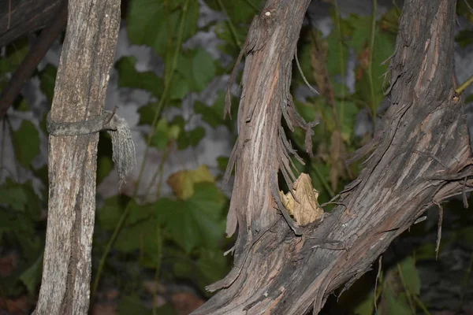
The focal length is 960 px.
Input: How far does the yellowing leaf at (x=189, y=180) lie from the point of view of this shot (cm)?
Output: 147 centimeters
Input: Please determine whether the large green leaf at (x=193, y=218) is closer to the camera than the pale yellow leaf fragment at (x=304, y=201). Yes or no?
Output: No
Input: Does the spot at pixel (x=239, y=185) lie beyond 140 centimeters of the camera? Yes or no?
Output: No
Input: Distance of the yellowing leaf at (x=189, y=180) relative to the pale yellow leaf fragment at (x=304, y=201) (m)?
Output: 0.51 meters
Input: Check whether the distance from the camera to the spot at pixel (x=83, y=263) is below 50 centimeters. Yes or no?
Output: No
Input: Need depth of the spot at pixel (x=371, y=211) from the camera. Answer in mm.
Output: 969 millimeters
